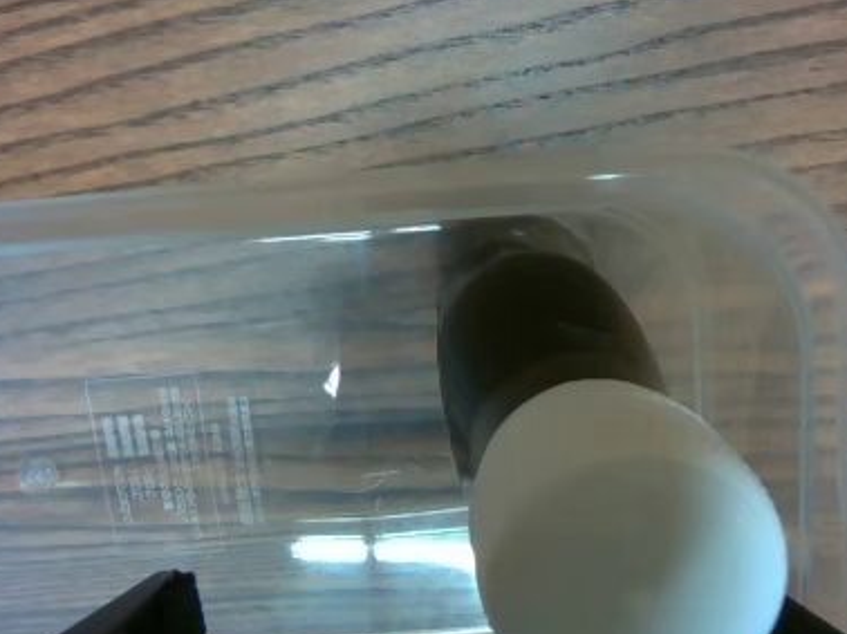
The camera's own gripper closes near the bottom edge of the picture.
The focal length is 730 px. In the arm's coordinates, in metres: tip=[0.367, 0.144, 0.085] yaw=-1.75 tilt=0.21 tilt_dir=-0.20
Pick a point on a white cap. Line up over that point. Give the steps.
White cap: at (626, 534)
Going straight down, the gripper lands at: (443, 408)
Error right in the image: about 0.017 m
Error up in the image: about 0.023 m, after correcting for the viewing angle (in raw pixels, the point is below the landing spot)
Image right, in the arm's axes = (cos(yaw), sin(yaw)) = (cos(-1.75), sin(-1.75)) = (-0.178, -0.984)
Image up, in the arm's axes = (-sin(yaw), cos(yaw)) = (0.984, -0.178)
Move = error right * image right + error up * image up = 0.017 * (-0.178, -0.984) + 0.023 * (0.984, -0.178) = (0.020, -0.021) m
Goal = tip + move = (0.367, 0.144) + (0.020, -0.021) = (0.387, 0.123) m
Length of the move = sqrt(0.020^2 + (-0.021)^2) = 0.029 m
Already lined up (within 0.02 m)? 0.029 >= 0.02, so no
